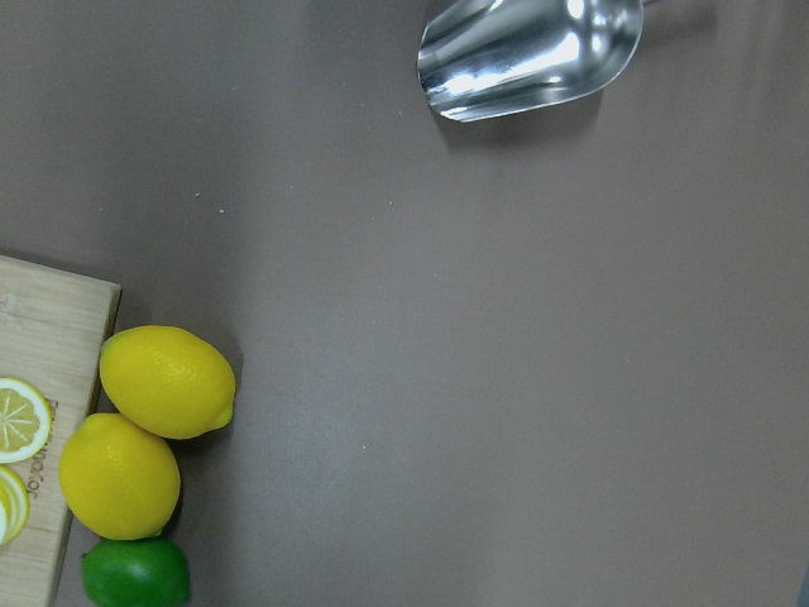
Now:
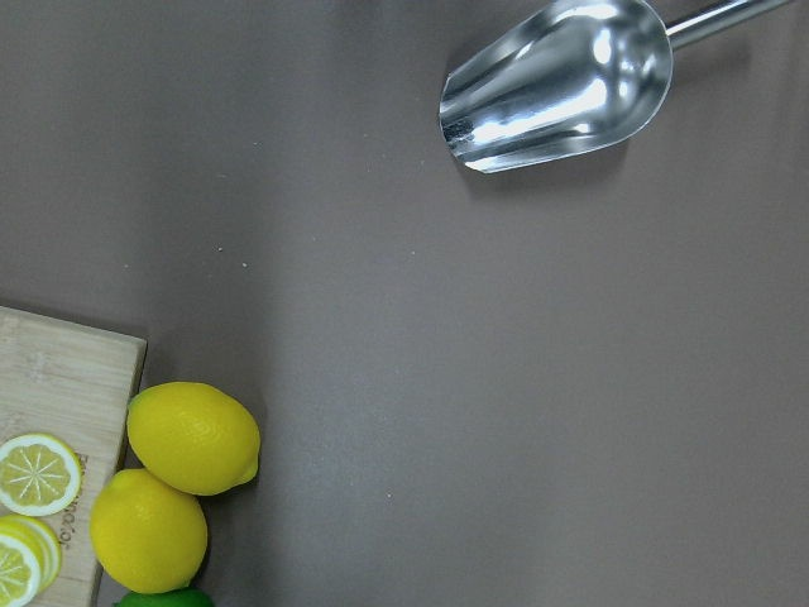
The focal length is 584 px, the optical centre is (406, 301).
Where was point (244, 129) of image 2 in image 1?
[222, 75]
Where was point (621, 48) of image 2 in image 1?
[593, 3]
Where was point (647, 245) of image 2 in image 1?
[618, 201]
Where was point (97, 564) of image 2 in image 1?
[67, 512]
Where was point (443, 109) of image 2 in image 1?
[420, 57]
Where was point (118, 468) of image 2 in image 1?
[89, 413]
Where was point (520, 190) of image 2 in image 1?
[495, 143]
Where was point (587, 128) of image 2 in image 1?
[560, 80]
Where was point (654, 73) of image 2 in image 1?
[625, 27]
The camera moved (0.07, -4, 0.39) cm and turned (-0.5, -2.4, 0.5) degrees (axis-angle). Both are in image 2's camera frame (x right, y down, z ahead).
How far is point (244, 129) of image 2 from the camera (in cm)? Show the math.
Same point in image 1: (222, 75)
Lens distortion: small
With the camera's turn undone = (222, 75) rotated by (0.5, 2.4, -0.5) degrees = (246, 73)
Disparity in y = 73 - 129 = -56 px
Pixels from centre = 73 - 301 = -228 px
Depth = (focal length * move down - pixels from centre * move ahead) / disparity = (584 * (-4) - (-228) * 0.39) / (-56) = (-2336 - (-88.92)) / (-56) = -2247.08 / (-56) = 40.1 cm
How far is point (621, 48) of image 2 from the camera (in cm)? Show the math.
Same point in image 1: (593, 3)
Lens distortion: small
With the camera's turn undone = (593, 3) rotated by (0.5, 2.4, -0.5) degrees = (619, -10)
Disparity in y = -10 - 48 = -58 px
Pixels from centre = -10 - 301 = -311 px
Depth = (focal length * move down - pixels from centre * move ahead) / disparity = (584 * (-4) - (-311) * 0.39) / (-58) = (-2336 - (-121.29)) / (-58) = -2214.71 / (-58) = 38.2 cm
